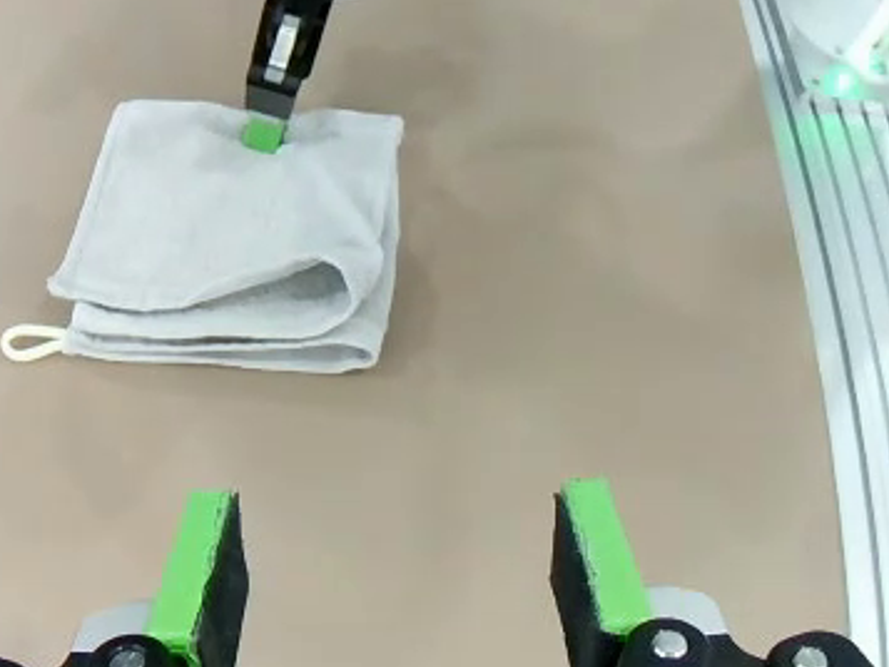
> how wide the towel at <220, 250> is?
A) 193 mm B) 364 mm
A
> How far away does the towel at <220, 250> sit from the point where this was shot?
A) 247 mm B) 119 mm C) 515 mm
C
